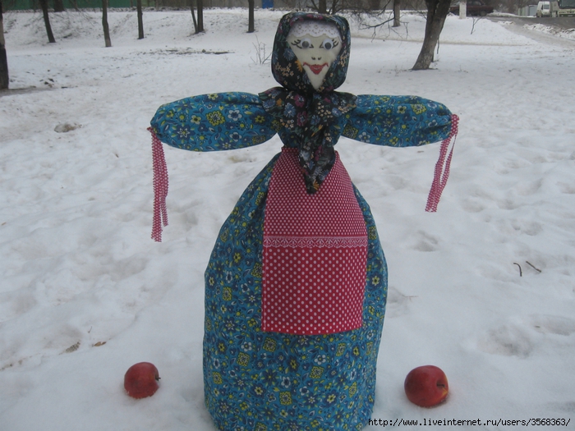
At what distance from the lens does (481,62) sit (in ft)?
33.7

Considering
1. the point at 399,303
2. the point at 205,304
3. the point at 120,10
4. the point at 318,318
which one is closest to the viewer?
the point at 318,318

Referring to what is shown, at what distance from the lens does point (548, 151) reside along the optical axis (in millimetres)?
4277

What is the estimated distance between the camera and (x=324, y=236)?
60.5 inches

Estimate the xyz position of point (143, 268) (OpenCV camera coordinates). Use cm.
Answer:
(-94, 35, 299)

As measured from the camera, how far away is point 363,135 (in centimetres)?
172

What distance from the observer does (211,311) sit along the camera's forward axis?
69.2 inches

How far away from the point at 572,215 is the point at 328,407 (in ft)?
8.26

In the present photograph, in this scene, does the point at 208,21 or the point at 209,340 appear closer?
the point at 209,340

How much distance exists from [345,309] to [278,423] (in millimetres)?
528

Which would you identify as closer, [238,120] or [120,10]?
[238,120]

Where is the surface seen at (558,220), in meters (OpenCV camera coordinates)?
(1.88, 0.03, 3.18)

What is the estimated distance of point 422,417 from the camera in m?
1.92

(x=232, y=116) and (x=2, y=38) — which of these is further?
(x=2, y=38)

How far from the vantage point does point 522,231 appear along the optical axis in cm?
313

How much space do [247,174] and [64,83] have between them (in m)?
6.95

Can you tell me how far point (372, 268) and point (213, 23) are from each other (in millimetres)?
22389

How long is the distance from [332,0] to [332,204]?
13613 mm

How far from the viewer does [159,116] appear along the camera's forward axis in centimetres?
158

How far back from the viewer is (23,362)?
223cm

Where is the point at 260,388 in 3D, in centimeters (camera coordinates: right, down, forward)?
(-10, 64, 169)

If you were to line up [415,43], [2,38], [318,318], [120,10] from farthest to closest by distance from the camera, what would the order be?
[120,10] → [415,43] → [2,38] → [318,318]

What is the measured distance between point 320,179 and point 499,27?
891 inches
